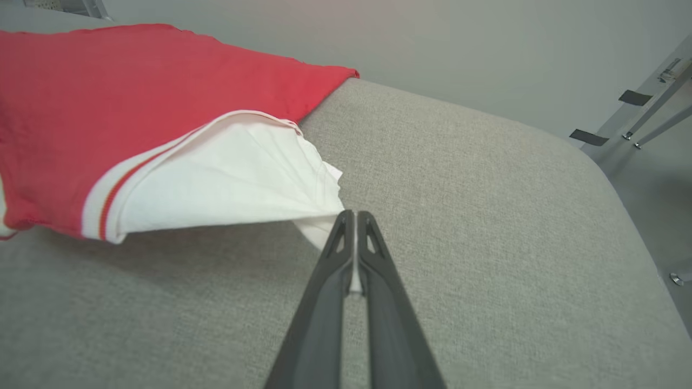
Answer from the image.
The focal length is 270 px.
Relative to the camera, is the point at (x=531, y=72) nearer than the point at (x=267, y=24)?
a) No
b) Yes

b

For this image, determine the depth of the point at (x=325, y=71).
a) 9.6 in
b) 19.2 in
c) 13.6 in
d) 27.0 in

c

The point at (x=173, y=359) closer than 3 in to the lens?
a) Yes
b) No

b

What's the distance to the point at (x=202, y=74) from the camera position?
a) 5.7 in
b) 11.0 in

b

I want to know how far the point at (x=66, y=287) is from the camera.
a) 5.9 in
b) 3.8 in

a

